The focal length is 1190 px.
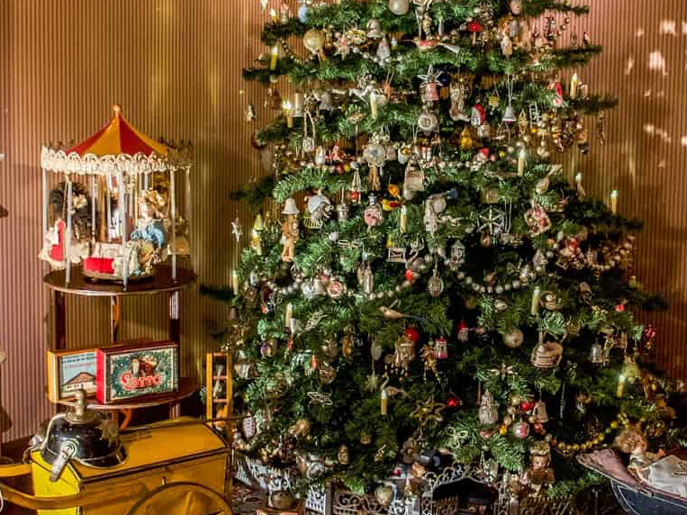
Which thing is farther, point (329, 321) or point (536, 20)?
point (536, 20)

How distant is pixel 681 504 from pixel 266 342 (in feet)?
6.61

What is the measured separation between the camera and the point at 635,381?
5464 millimetres

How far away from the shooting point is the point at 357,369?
536cm

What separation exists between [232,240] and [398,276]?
1.87 metres

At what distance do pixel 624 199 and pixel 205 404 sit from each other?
2786 mm

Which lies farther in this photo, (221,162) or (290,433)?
(221,162)

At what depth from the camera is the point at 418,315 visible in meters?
5.24

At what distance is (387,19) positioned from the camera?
17.1 feet

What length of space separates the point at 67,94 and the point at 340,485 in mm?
2398

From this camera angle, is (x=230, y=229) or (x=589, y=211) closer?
(x=589, y=211)

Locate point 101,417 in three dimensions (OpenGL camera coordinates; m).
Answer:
(-0.91, -0.60, -4.56)

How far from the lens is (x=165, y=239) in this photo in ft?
18.0

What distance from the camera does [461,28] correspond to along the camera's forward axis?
17.4 ft

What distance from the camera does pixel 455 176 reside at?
5.19 m

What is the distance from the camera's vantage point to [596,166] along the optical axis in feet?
23.2

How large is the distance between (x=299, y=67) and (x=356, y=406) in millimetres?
1566

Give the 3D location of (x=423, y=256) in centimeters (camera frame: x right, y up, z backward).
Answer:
(36, 1, -530)

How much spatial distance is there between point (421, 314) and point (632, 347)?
1.46 m

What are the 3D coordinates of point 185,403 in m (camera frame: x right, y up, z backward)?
(-0.88, -0.81, -6.75)

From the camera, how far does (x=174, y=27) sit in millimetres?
6526
